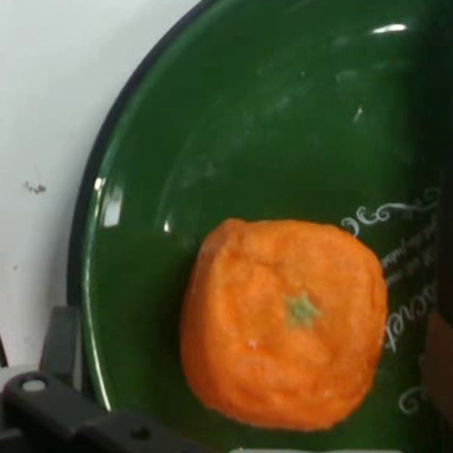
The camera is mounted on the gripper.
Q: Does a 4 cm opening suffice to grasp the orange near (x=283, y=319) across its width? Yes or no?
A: no
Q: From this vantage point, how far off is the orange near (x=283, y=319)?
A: approx. 0.204 m
